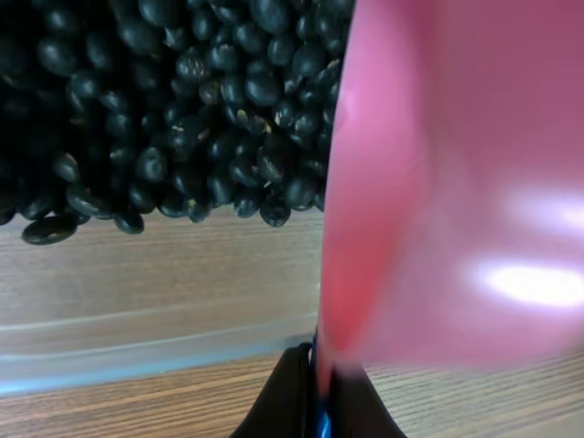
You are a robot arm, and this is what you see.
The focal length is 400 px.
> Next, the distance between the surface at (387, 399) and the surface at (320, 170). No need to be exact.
19 cm.
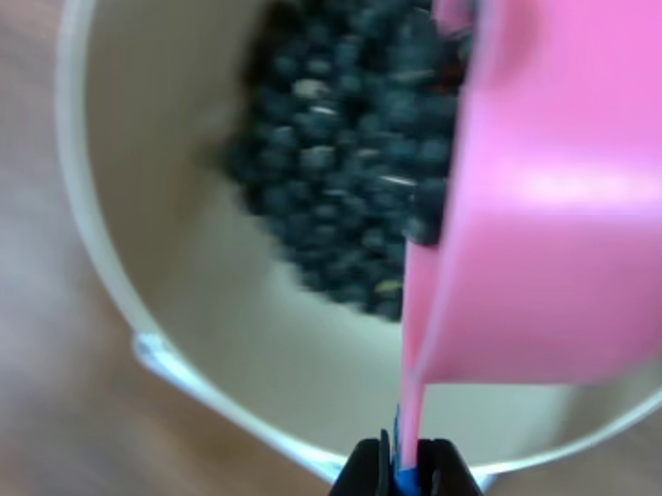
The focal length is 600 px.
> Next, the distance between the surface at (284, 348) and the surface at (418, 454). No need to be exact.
10 cm.
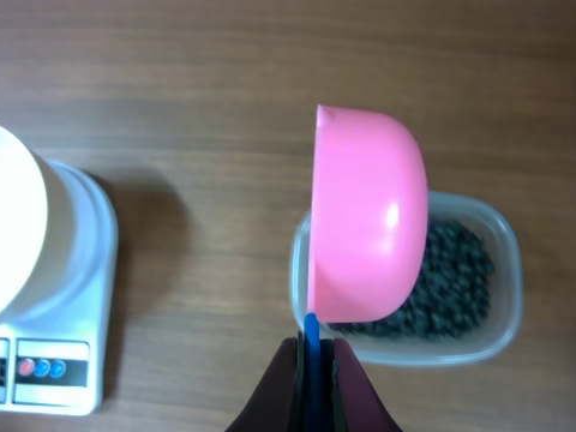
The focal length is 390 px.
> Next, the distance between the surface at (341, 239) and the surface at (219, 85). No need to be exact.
35 cm.
